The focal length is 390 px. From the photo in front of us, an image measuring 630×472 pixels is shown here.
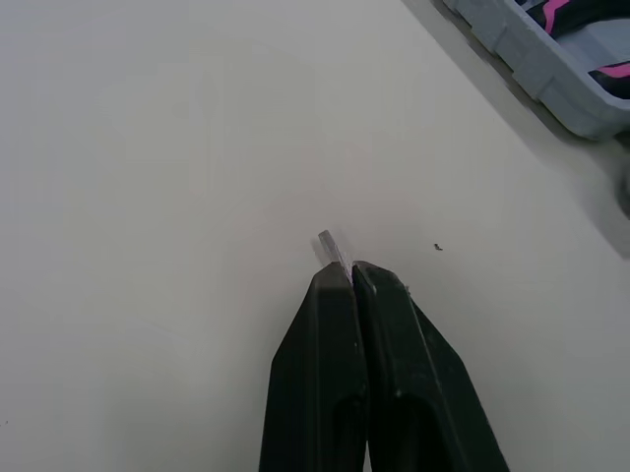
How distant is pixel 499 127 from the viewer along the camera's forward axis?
0.463 ft

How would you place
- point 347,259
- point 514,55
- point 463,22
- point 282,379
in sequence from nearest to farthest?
point 282,379
point 347,259
point 514,55
point 463,22

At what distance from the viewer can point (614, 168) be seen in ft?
0.451

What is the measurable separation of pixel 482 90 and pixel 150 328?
0.142 meters

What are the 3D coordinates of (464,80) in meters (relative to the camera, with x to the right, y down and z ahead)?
(0.057, -0.061, 0.149)

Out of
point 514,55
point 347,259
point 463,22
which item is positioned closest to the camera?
point 347,259

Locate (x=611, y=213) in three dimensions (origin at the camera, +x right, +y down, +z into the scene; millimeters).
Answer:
(99, -8, 130)

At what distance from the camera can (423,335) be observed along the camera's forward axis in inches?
2.65

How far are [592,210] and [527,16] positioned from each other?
69 mm

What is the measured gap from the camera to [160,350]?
0.332 ft

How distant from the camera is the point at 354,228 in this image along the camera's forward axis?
0.392 feet

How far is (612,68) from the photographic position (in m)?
0.127

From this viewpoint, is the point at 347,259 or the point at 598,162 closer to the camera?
the point at 347,259

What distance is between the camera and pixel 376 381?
61mm

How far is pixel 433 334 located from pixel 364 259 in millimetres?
49

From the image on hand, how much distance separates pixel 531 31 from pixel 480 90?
0.081 ft

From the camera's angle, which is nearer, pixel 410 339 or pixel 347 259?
pixel 410 339

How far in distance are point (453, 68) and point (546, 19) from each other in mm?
33

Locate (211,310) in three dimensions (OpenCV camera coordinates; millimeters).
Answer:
(-29, 20, 106)

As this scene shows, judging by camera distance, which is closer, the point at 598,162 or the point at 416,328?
the point at 416,328

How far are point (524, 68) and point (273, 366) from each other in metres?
0.135

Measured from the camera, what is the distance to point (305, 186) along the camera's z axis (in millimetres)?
124

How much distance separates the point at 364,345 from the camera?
0.068 metres
